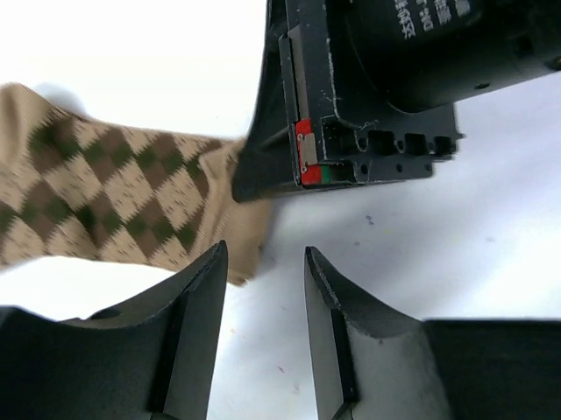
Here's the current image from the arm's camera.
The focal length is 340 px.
<question>Whether the sock at x=114, y=188 is to the gripper's right. (yes/no)</question>
<answer>No</answer>
<question>Guess how far the sock at x=114, y=188 is from the lens. [millimetres]</question>
<answer>202</answer>
